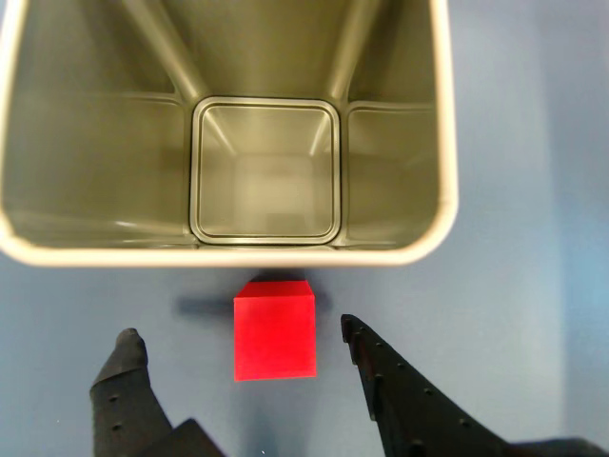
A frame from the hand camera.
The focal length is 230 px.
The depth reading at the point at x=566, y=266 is 155 mm.
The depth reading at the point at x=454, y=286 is 152 mm.
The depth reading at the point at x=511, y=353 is 152 mm.
